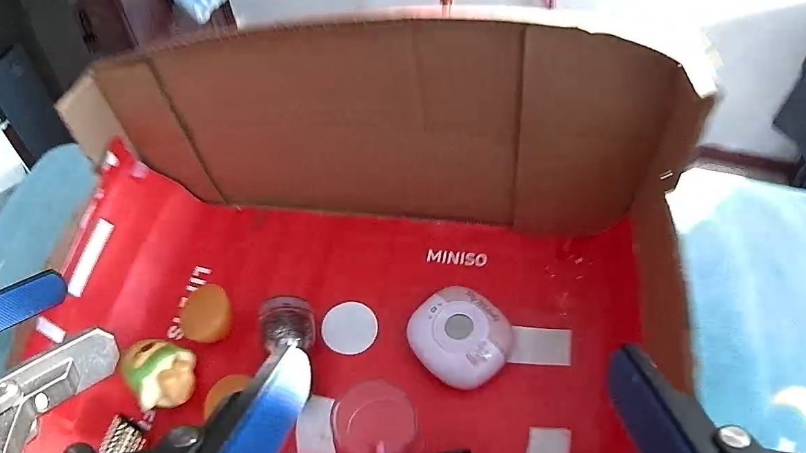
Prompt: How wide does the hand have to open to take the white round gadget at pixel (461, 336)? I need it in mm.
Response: Width-wise, the white round gadget at pixel (461, 336) comes in at 49 mm.

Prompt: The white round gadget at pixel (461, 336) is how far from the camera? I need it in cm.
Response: Measured from the camera, the white round gadget at pixel (461, 336) is 19.5 cm away.

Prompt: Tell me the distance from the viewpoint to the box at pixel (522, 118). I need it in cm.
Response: In camera coordinates, the box at pixel (522, 118) has a depth of 19.5 cm.

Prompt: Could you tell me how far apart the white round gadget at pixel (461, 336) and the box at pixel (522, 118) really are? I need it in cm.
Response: Measured point to point, the white round gadget at pixel (461, 336) and the box at pixel (522, 118) are 10.7 cm apart.

